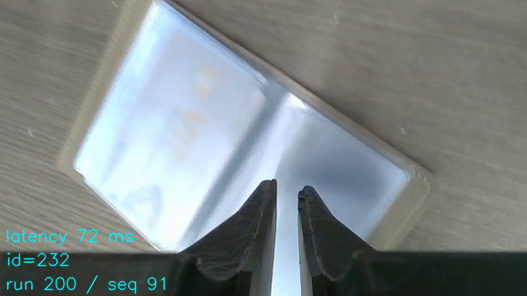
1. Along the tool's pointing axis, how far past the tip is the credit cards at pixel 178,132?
3.3 cm
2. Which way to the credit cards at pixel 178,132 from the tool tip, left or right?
left
